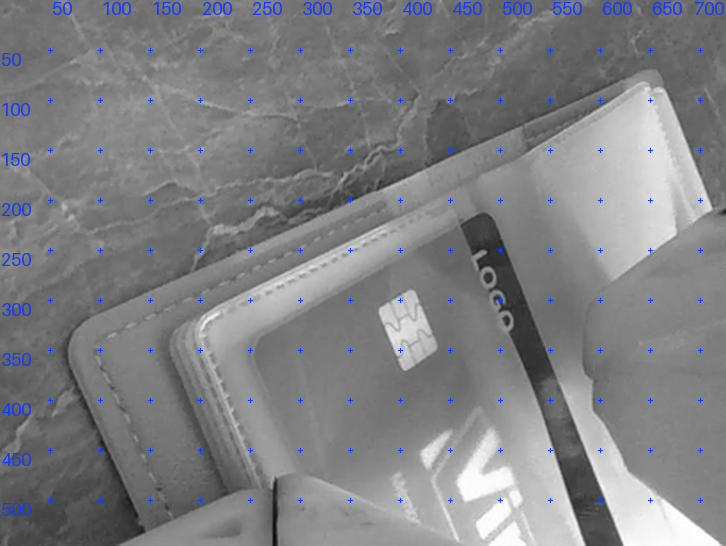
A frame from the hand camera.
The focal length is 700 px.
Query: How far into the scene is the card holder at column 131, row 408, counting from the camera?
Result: The card holder at column 131, row 408 sits 9.2 cm from the camera.
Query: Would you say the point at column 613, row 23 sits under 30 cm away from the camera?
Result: Yes.
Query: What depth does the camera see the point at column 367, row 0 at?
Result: The point at column 367, row 0 has a depth from the camera of 13.1 cm.
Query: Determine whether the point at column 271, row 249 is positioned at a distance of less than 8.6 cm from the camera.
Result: No.
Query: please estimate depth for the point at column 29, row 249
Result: The point at column 29, row 249 lies at roughly 8.7 cm from the camera.
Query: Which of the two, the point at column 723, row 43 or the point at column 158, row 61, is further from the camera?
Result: As for the point at column 723, row 43 and the point at column 158, row 61, the farther away is the point at column 723, row 43.
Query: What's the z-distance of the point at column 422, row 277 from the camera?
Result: The depth of the point at column 422, row 277 is 11.5 cm.
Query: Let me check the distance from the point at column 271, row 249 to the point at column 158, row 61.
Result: The segment joining the point at column 271, row 249 and the point at column 158, row 61 has a length of 3.4 cm.
